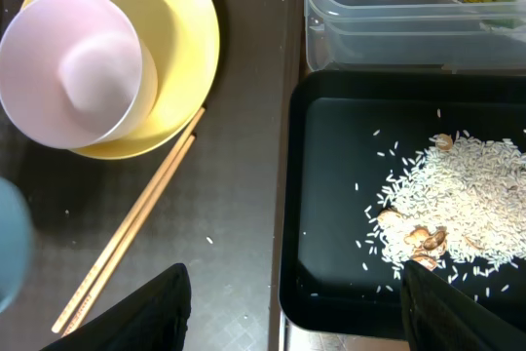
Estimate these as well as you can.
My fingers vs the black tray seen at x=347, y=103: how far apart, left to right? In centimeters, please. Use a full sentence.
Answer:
Lining my fingers up with the black tray seen at x=347, y=103 takes a sideways move of 4.7 cm right.
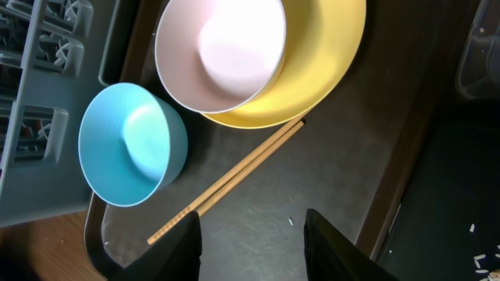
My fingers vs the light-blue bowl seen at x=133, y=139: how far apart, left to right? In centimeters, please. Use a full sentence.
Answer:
Lining my fingers up with the light-blue bowl seen at x=133, y=139 takes a sideways move of 13.5 cm left.
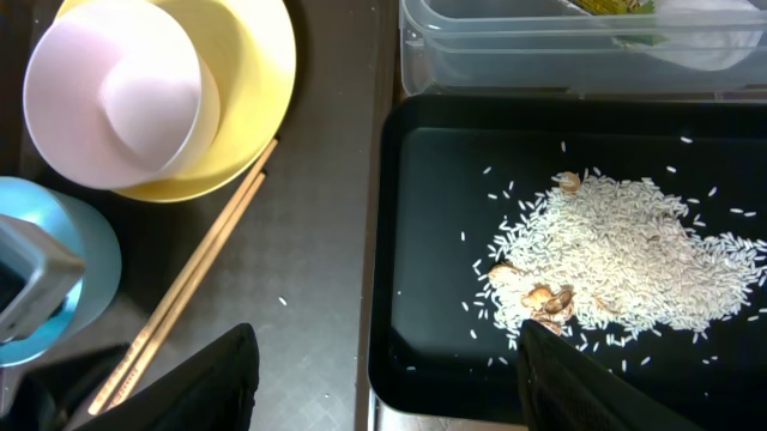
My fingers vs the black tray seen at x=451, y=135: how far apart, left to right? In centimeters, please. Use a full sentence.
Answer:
Lining my fingers up with the black tray seen at x=451, y=135 takes a sideways move of 4.7 cm right.
